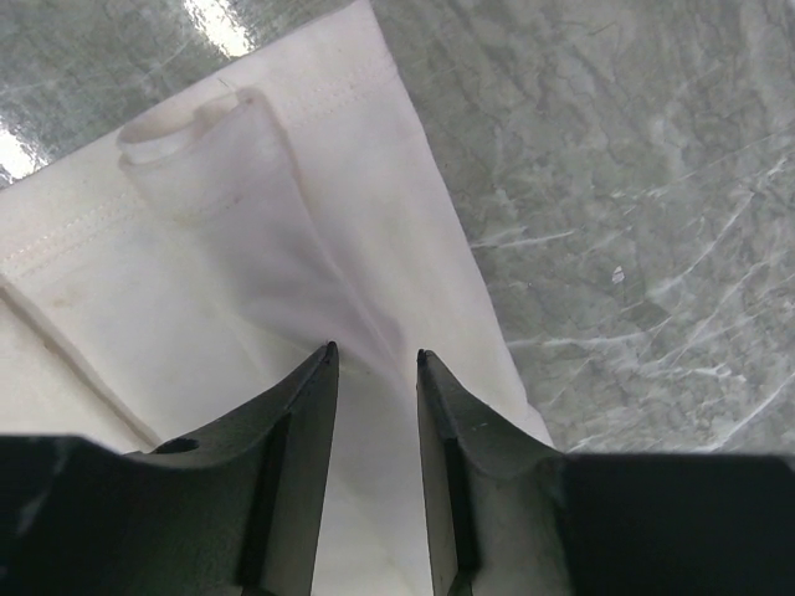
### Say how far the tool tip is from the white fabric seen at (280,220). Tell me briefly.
5.2 centimetres, roughly.

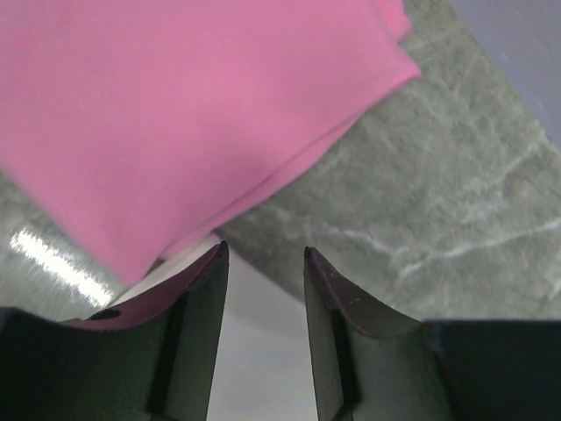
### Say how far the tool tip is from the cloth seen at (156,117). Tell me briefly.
8.4 centimetres, roughly.

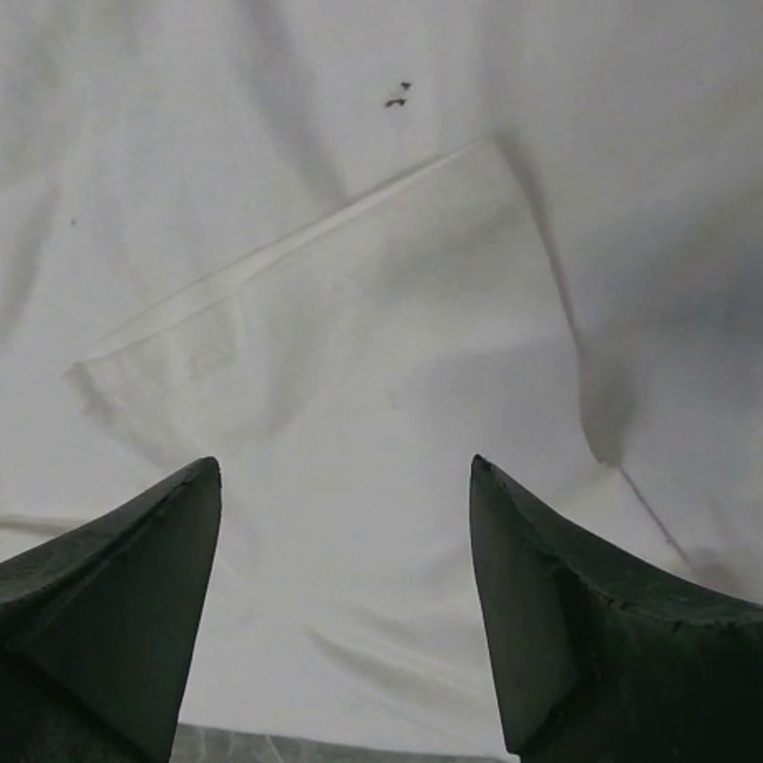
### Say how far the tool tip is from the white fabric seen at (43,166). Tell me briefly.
18.4 centimetres, roughly.

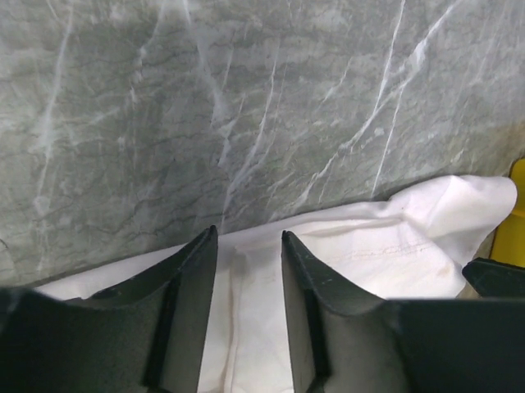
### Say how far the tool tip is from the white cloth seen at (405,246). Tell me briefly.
11.8 centimetres, roughly.

